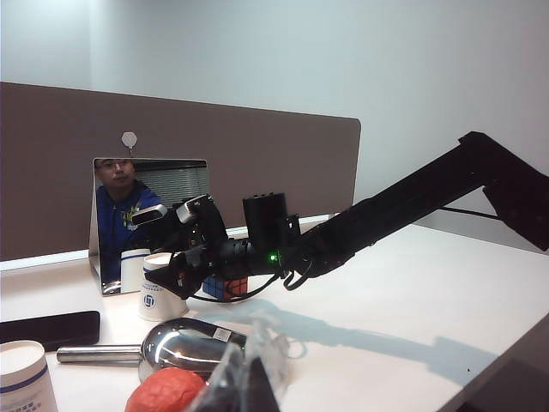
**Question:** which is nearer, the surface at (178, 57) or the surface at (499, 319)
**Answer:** The surface at (499, 319).

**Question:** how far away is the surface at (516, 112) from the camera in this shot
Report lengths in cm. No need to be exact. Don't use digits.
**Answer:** One hundred sixteen centimetres.

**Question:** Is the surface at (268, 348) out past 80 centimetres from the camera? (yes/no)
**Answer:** No.

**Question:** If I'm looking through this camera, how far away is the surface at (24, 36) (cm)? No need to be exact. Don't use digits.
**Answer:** Three hundred forty-four centimetres.

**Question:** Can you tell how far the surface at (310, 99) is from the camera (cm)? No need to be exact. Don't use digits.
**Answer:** One hundred eighty-three centimetres.

